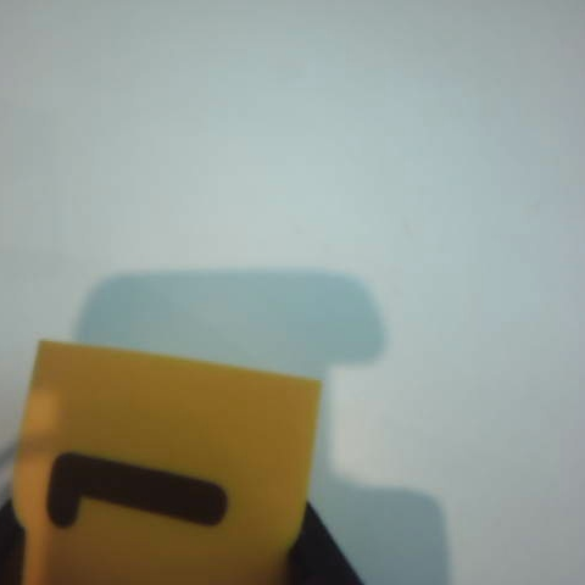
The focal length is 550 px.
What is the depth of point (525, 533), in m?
0.138
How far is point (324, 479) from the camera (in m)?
0.145
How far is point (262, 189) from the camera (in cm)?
16.2
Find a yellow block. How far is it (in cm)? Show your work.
Pixel: (161, 474)
Edge pixels: (17, 460), (306, 496)
Size in the image = sqrt((306 - 17)^2 + (496 - 460)^2) = 291 px
Real size: about 4.9 cm
Distance = focal length * real size / size in the image = 550 * 4.9 / 291 = 9.3 cm
